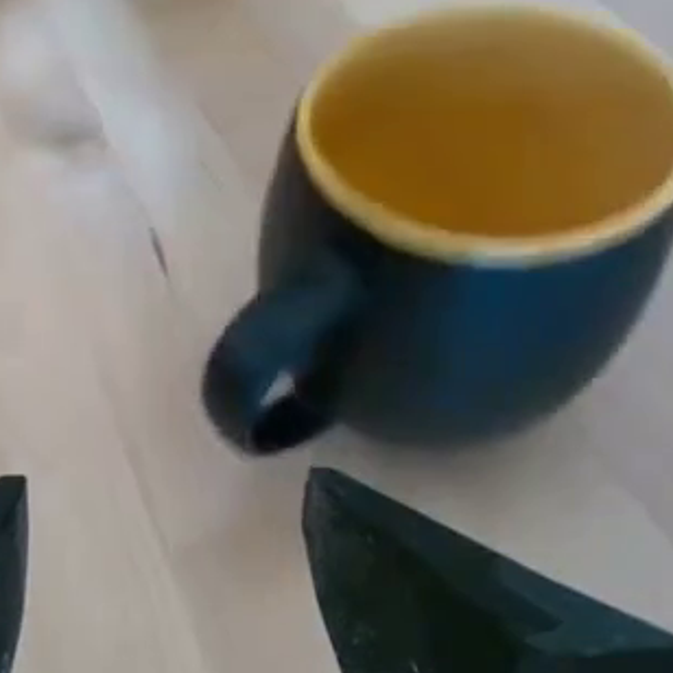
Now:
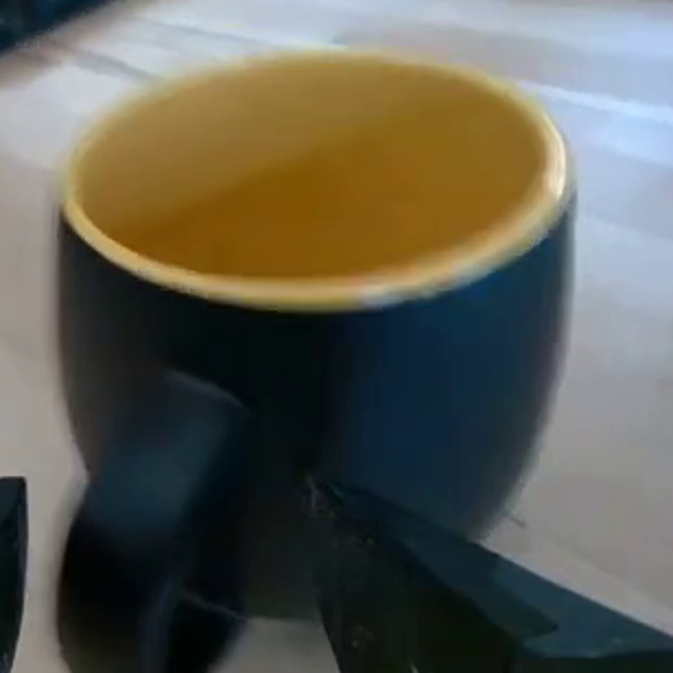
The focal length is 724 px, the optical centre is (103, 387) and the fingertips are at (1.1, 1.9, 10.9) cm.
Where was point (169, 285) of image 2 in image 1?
[341, 209]
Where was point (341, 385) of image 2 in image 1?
[432, 311]
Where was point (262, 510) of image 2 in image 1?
[357, 366]
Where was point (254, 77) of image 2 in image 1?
[502, 24]
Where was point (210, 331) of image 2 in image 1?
[358, 248]
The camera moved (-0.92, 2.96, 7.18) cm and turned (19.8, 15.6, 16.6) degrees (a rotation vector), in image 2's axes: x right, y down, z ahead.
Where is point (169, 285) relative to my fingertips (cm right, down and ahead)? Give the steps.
In image 1: (341, 209)
Lens distortion: small
Corrected for the turn = (341, 209) rotated by (-19.8, -15.6, -16.6) degrees = (112, 435)
Disparity in y = 435 − 285 = 150 px
Pixels from centre = 435 − 387 = 48 px
Depth = (focal length × move down − pixels from centre × move ahead) ÷ disparity = (724 × 2.96 − 48 × 7.18) ÷ 150 = (2143.04 − 344.64) ÷ 150 = 1798.4 ÷ 150 = 12.0 cm
Right of the camera = (x − centre x) × depth ÷ focal length = (169 − 103) × 12.0 ÷ 724 = 1.1 cm
Down from the camera = (y − centre y) × depth ÷ focal length = (285 − 387) × 12.0 ÷ 724 = -1.7 cm
Offset = (right, down, depth) − fingertips = (1.1, -1.7, 12.0) − (1.1, 1.9, 10.9) = (0.0, -3.6, 1.1) cm
Between the fingers? no
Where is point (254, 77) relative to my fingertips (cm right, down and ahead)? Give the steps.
In image 1: (502, 24)
Lens distortion: small
Corrected for the turn = (502, 24) rotated by (-19.8, -15.6, -16.6) degrees = (184, 262)
Disparity in y = 262 − 77 = 185 px
Pixels from centre = 262 − 387 = -125 px
Depth = (focal length × move down − pixels from centre × move ahead) ÷ disparity = (724 × 2.96 − (-125) × 7.18) ÷ 185 = (2143.04 − (-897.5)) ÷ 185 = 3040.54 ÷ 185 = 16.4 cm
Right of the camera = (x − centre x) × depth ÷ focal length = (254 − 103) × 16.4 ÷ 724 = 3.4 cm
Down from the camera = (y − centre y) × depth ÷ focal length = (77 − 387) × 16.4 ÷ 724 = -7.0 cm
Offset = (right, down, depth) − fingertips = (3.4, -7.0, 16.4) − (1.1, 1.9, 10.9) = (2.3, -8.9, 5.5) cm
Between the fingers? no
